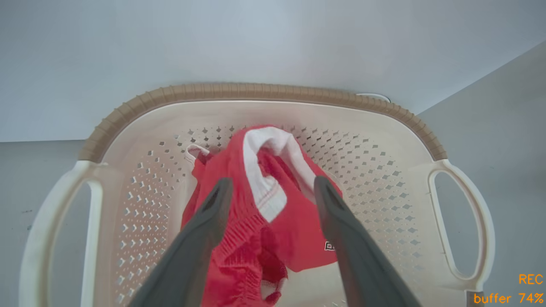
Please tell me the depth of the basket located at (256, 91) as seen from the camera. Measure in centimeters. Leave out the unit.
18.1

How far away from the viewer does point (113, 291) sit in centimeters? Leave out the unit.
16.7

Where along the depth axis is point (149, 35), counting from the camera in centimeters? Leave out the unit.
12.0

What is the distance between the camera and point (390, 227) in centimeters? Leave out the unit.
22.7

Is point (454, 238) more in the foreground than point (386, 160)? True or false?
False

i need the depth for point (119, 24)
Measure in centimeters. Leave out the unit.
11.1

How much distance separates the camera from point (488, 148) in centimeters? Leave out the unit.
48.6

